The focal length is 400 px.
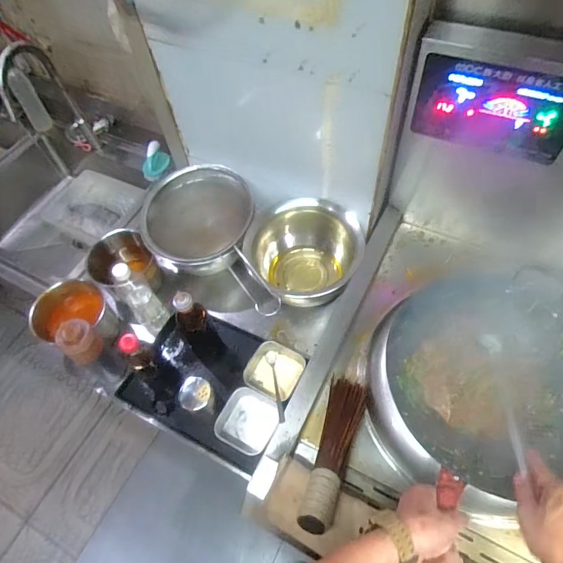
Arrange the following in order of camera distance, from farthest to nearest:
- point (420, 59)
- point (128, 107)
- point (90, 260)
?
1. point (128, 107)
2. point (90, 260)
3. point (420, 59)

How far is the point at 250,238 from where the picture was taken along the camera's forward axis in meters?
0.878

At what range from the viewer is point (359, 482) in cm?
73.6

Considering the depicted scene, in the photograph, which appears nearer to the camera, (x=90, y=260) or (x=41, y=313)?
(x=41, y=313)

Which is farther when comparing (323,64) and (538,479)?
(323,64)

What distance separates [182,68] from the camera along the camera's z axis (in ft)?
2.765

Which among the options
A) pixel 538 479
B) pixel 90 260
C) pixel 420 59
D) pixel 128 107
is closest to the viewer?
pixel 538 479

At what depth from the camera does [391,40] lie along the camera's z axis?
617 mm

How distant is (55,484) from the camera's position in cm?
148.1

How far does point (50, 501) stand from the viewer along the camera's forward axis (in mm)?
1448

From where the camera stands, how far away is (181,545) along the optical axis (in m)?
1.426

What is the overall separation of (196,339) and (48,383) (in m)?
1.207

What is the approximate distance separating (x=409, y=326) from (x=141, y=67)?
78.1cm

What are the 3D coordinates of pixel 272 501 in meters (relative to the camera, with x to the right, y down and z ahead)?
(-0.014, 0.359, 0.656)

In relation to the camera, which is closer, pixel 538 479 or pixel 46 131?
pixel 538 479

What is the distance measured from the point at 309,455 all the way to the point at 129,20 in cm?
90.9

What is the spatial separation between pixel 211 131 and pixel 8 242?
31.99 inches

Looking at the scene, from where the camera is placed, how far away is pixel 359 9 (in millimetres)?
590

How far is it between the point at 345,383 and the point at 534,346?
13.96 inches

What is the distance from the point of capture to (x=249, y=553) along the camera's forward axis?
1.376 meters

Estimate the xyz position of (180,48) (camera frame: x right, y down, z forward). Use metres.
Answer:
(-0.200, -0.464, 0.800)

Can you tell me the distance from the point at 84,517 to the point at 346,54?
164.4 cm

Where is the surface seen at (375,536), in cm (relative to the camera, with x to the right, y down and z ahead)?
(11.4, 30.7, 48.4)
